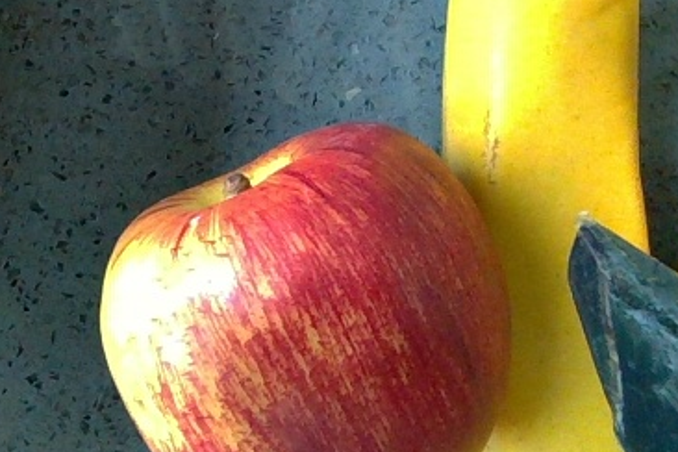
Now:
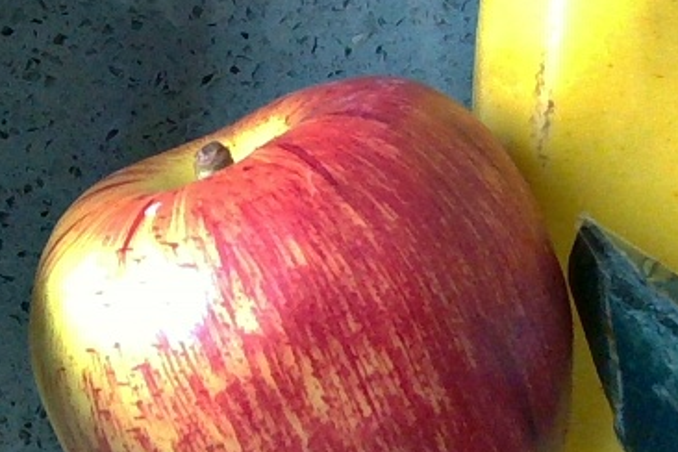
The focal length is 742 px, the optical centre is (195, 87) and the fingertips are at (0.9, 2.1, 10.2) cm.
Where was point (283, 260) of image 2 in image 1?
[289, 248]
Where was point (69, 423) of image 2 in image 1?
[137, 378]
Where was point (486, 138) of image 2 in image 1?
[437, 165]
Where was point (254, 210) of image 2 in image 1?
[268, 215]
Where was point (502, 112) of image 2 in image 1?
[461, 147]
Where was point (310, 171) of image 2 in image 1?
[307, 188]
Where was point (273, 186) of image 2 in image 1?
[281, 199]
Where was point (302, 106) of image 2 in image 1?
[303, 146]
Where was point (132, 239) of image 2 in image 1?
[181, 241]
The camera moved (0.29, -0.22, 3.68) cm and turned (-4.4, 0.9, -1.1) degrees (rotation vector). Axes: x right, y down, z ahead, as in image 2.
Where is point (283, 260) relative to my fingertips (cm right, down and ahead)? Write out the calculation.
In image 1: (289, 248)
Lens distortion: small
Without the rotation = (289, 248) rotated by (4.4, -0.9, 1.1) degrees = (273, 191)
Shift in y = 191 − 260 = -69 px
Pixels from centre = 191 − 87 = 104 px
Depth = (focal length × move down − pixels from centre × move ahead) ÷ shift = (742 × (-0.22) − 104 × 3.68) ÷ (-69) = (-163.24 − 382.72) ÷ (-69) = -545.96 ÷ (-69) = 7.9 cm
Right of the camera = (x − centre x) × depth ÷ focal length = (283 − 195) × 7.9 ÷ 742 = 0.9 cm
Down from the camera = (y − centre y) × depth ÷ focal length = (260 − 87) × 7.9 ÷ 742 = 1.8 cm
Offset = (right, down, depth) − fingertips = (0.9, 1.8, 7.9) − (0.9, 2.1, 10.2) = (0.0, -0.3, -2.3) cm
Would closing now pinch that exact spot? maybe
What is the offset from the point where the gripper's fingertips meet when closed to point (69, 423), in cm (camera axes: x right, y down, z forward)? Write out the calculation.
In image 1: (137, 378)
Lens distortion: small
Without the rotation = (137, 378) rotated by (4.4, -0.9, 1.1) degrees = (122, 313)
Shift in y = 313 − 423 = -110 px
Pixels from centre = 313 − 87 = 226 px
Depth = (focal length × move down − pixels from centre × move ahead) ÷ shift = (742 × (-0.22) − 226 × 3.68) ÷ (-110) = (-163.24 − 831.68) ÷ (-110) = -994.92 ÷ (-110) = 9.0 cm
Right of the camera = (x − centre x) × depth ÷ focal length = (69 − 195) × 9.0 ÷ 742 = -1.5 cm
Down from the camera = (y − centre y) × depth ÷ focal length = (423 − 87) × 9.0 ÷ 742 = 4.1 cm
Offset = (right, down, depth) − fingertips = (-1.5, 4.1, 9.0) − (0.9, 2.1, 10.2) = (-2.4, 2.0, -1.2) cm
Would closing now pinch that exact spot? maybe
